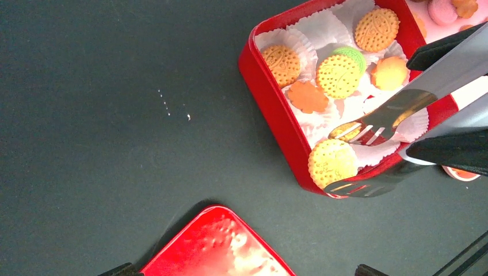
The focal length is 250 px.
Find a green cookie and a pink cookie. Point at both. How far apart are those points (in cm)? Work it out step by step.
Green cookie: pixel (350, 52), depth ≈ 28.2 cm
Pink cookie: pixel (442, 14), depth ≈ 33.8 cm
Offset in the image plane ≈ 16.7 cm
Depth offset = 33.8 - 28.2 = 5.6 cm
Straight-line distance = sqrt(offset in the image plane^2 + depth offset^2) = sqrt(16.7^2 + 5.6^2) = 17.6 cm
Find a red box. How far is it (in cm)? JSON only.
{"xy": [263, 86], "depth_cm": 24.5}
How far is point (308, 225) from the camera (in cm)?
28.3
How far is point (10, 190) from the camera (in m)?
0.225
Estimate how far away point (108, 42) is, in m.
0.253
